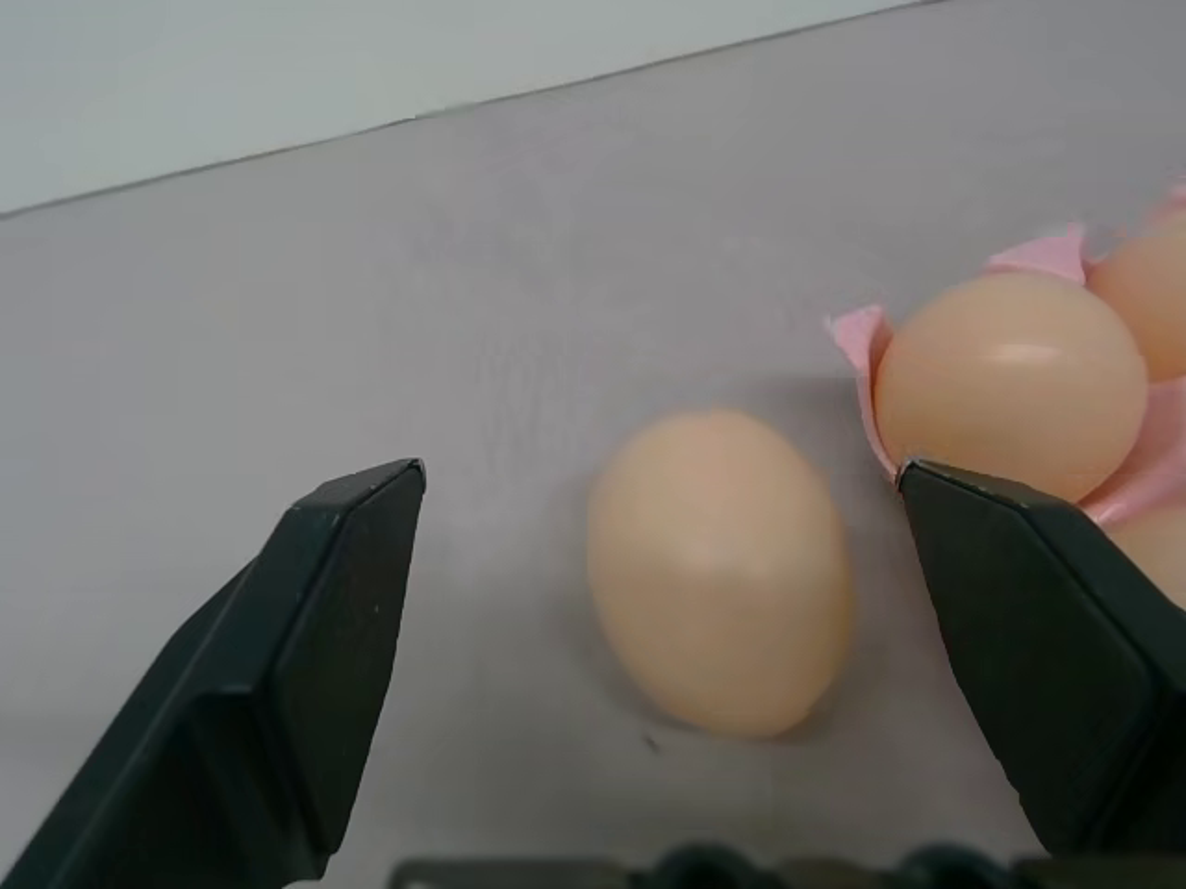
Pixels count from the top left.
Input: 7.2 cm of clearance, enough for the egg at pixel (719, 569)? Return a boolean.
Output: true
